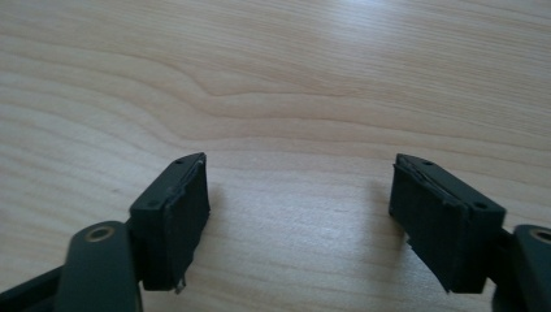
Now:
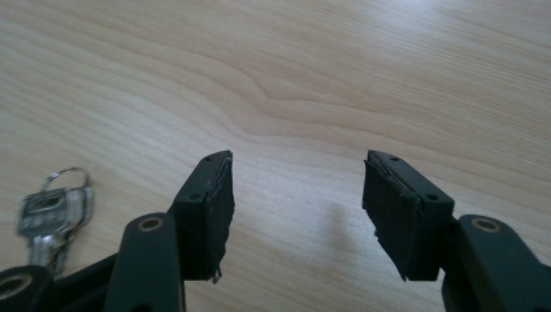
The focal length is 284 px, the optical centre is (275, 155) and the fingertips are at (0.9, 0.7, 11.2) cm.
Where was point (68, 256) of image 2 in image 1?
out of view
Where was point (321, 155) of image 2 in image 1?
[280, 155]
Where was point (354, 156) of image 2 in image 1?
[320, 151]
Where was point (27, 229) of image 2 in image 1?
out of view
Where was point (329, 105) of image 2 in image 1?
[283, 95]
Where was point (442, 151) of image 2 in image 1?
[422, 132]
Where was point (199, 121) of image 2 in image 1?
[123, 133]
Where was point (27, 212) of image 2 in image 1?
out of view
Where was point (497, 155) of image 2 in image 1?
[484, 128]
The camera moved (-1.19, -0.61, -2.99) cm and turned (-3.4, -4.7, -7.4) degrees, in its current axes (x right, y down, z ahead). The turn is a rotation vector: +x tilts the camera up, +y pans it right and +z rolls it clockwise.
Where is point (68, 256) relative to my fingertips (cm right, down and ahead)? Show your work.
Same point in image 1: out of view, so can't triangulate
Depth ≈ 12.9 cm
Right of the camera = (x - centre x) × depth / focal length = (68 - 275) × 12.9 / 284 = -9.4 cm
Down from the camera = (y - centre y) × depth / focal length = (256 - 155) × 12.9 / 284 = 4.6 cm
From the fingertips = (right, down, depth) - fingertips = (-9.4, 4.6, 12.9) - (0.9, 0.7, 11.2) = (-10.3, 3.9, 1.7) cm
Between the fingers? no
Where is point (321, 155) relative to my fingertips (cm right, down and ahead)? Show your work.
Same point in image 1: (280, 155)
Lens distortion: small
Without the rotation = (280, 155) rotated by (3.4, 4.7, 7.4) degrees = (304, 140)
Parallax in x = 304 - 321 = -17 px
Pixels from centre = 304 - 275 = 29 px
Depth = (focal length × move right - pixels from centre × move ahead) / parallax = (284 × (-1.19) - 29 × (-2.99)) / (-17) = (-337.96 - (-86.71)) / (-17) = -251.25 / (-17) = 14.8 cm
Right of the camera = (x - centre x) × depth / focal length = (321 - 275) × 14.8 / 284 = 2.4 cm
Down from the camera = (y - centre y) × depth / focal length = (155 - 155) × 14.8 / 284 = 0.0 cm
From the fingertips = (right, down, depth) - fingertips = (2.4, 0.0, 14.8) - (0.9, 0.7, 11.2) = (1.5, -0.7, 3.6) cm
Between the fingers? no
